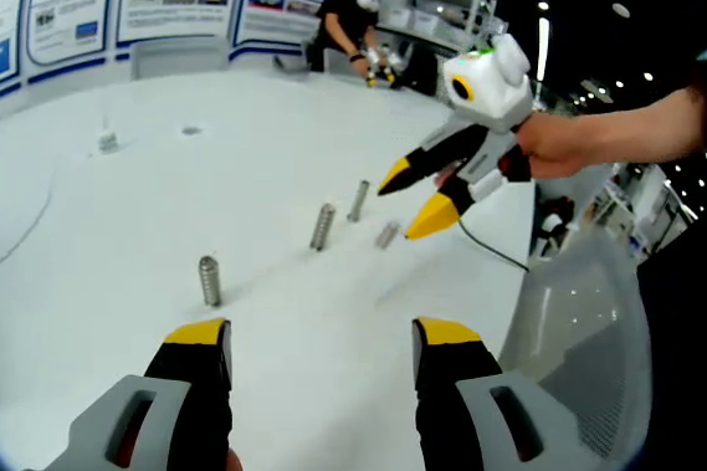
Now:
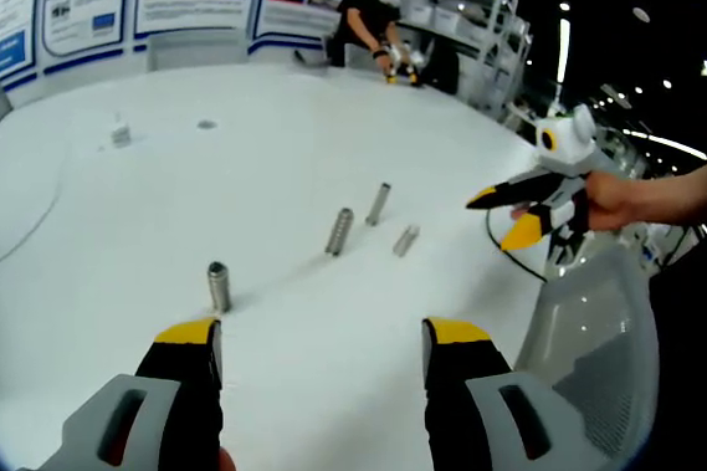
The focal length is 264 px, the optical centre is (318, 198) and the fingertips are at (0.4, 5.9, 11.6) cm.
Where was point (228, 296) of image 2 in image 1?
[218, 290]
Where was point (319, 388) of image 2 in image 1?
[313, 382]
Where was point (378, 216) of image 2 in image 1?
[359, 213]
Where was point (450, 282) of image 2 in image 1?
[433, 276]
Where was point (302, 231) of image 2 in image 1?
[286, 228]
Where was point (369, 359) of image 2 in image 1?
[359, 354]
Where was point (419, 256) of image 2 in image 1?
[400, 249]
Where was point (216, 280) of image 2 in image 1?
[207, 274]
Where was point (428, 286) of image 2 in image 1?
[411, 280]
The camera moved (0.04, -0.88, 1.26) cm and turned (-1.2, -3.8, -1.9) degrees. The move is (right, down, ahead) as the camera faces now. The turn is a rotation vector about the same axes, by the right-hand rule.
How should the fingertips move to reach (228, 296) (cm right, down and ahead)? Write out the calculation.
Match in image 1: (218, 290)
Lens distortion: small
Without the rotation = (218, 290) rotated by (1.2, 3.8, 1.9) degrees = (235, 279)
Parallax in y = 279 - 296 = -17 px
Pixels from centre = 279 - 198 = 81 px
Depth = (focal length · move down - pixels from centre · move ahead) / parallax = (264 · (-0.88) - 81 · 1.26) / (-17) = (-232.32 - 102.06) / (-17) = -334.38 / (-17) = 19.7 cm
Right of the camera ≈ -7.3 cm
Down from the camera ≈ 8.0 cm
Offset = (right, down, depth) - fingertips = (-7.3, 8.0, 19.7) - (0.4, 5.9, 11.6) = (-7.7, 2.1, 8.1) cm
Between the fingers? no
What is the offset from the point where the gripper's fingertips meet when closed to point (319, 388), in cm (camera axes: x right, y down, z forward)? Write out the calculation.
Match in image 1: (313, 382)
Lens distortion: too large to triangulate
Depth ≈ 16.3 cm
Right of the camera ≈ 0.1 cm
Down from the camera ≈ 14.4 cm
Offset = (right, down, depth) - fingertips = (0.1, 14.4, 16.3) - (0.4, 5.9, 11.6) = (-0.3, 8.5, 4.7) cm
Between the fingers? no
